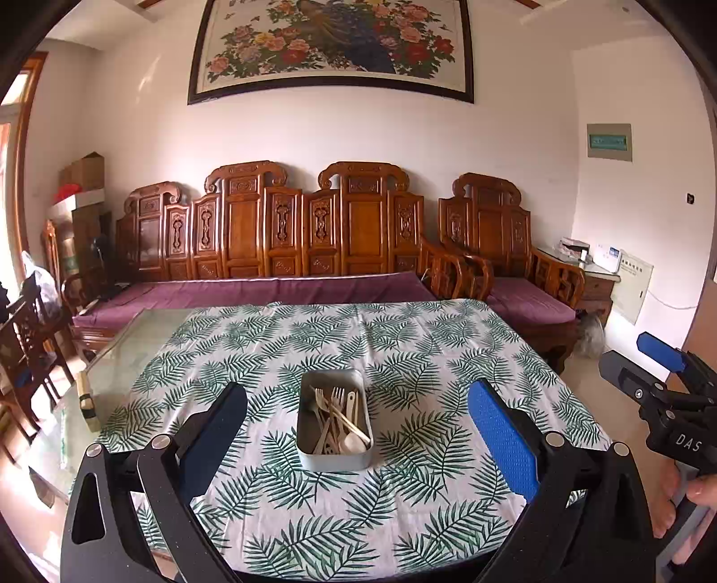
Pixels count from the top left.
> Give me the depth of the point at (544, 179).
Around 152.7 cm.
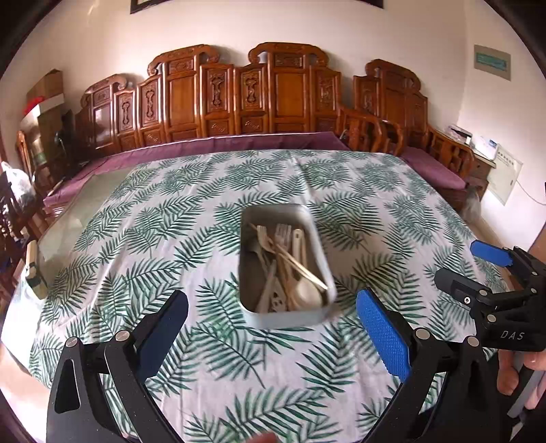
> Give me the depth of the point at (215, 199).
Around 48.6 cm.
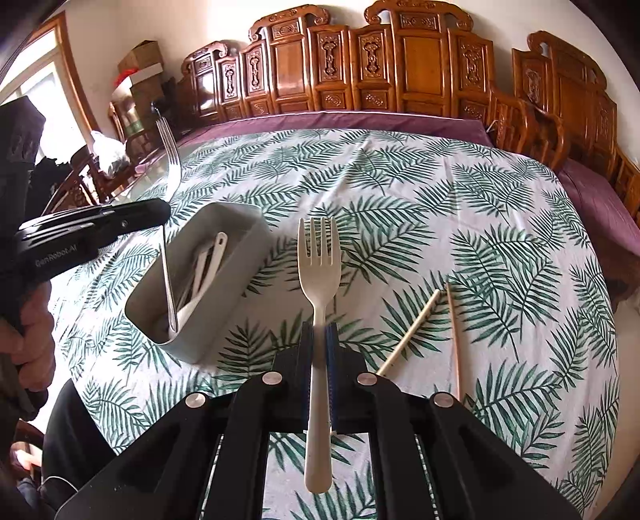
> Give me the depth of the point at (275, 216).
Around 37.3 cm.
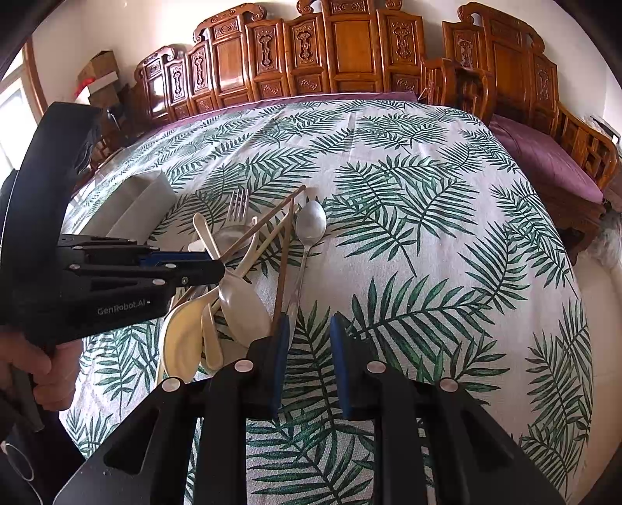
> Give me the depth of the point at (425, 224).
Around 21.5 cm.
